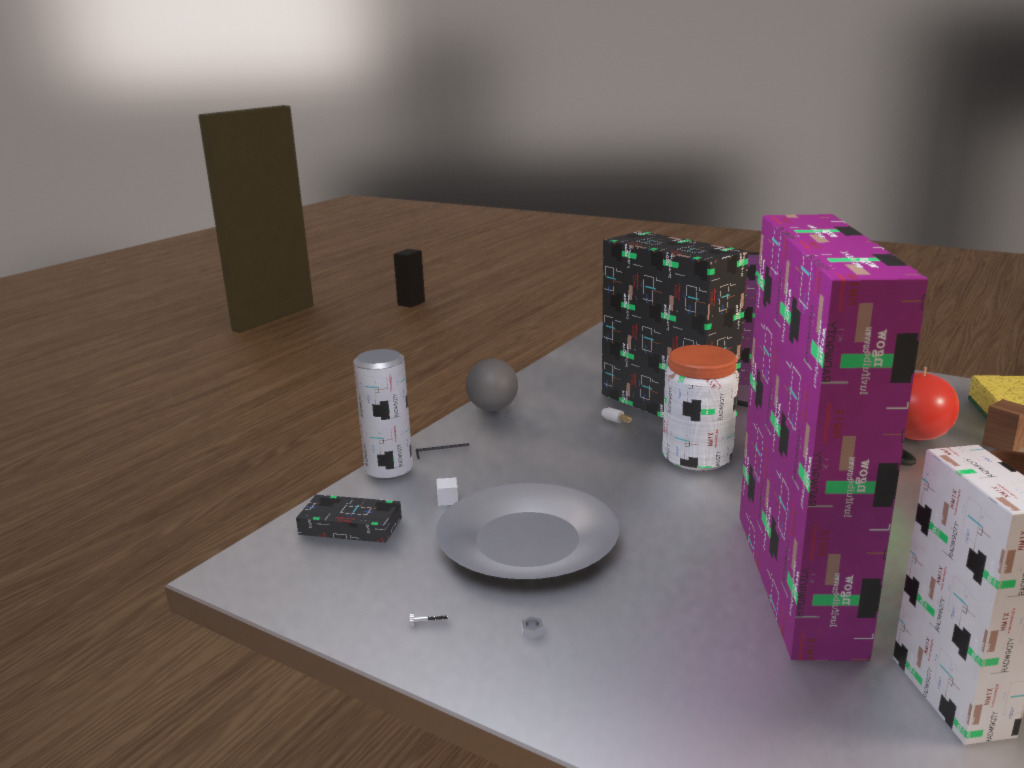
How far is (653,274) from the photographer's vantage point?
1.027 m

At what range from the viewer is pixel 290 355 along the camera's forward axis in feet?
11.527

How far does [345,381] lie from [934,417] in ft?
8.246

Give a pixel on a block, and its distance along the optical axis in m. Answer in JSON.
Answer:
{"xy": [1004, 426], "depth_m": 0.960}

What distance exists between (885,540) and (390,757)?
1.170 m

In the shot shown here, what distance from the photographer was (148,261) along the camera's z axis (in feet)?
16.779

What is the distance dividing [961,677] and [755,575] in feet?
0.681

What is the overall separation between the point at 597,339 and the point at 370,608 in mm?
721

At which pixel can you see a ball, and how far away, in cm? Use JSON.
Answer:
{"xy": [491, 385], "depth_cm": 107.2}

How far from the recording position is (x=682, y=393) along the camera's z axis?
917mm

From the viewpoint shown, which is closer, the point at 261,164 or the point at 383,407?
the point at 383,407

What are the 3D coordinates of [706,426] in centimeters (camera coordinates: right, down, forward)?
(20.4, 4.5, 92.1)

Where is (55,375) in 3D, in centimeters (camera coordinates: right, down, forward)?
(-176.1, -3.3, 337.8)

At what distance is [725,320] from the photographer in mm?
1007

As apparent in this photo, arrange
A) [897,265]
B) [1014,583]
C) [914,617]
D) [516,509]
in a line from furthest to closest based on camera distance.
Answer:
1. [516,509]
2. [914,617]
3. [897,265]
4. [1014,583]

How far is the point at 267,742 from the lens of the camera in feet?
5.174

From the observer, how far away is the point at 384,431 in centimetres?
92.3

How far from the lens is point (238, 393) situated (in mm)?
3149

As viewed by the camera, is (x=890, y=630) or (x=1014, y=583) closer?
(x=1014, y=583)
